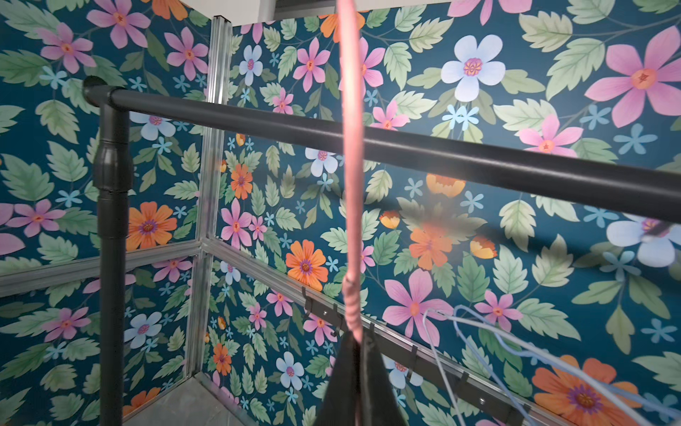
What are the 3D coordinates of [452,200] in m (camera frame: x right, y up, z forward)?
(0.167, 0.011, 0.397)

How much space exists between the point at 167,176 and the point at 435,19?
65.7 centimetres

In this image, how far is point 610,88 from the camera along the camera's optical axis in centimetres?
29.8

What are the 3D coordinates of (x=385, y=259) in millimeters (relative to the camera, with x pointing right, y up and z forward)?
(67, -94, 464)

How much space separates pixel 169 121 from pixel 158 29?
17.3cm

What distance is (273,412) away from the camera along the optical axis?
2.093 feet

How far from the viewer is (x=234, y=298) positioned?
676 millimetres

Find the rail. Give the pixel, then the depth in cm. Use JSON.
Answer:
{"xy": [479, 162], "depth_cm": 12.0}

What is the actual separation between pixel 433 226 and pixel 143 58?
2.166 ft

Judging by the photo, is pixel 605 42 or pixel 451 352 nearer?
pixel 605 42

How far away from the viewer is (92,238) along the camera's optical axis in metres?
0.50

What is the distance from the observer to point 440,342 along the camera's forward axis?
43.0 cm

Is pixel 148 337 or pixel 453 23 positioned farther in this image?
pixel 148 337

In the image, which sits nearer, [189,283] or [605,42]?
[605,42]

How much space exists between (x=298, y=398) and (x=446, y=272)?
483mm

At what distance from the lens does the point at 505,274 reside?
371mm

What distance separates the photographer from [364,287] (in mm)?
490

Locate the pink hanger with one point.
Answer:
(349, 147)

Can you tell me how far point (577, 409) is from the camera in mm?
341
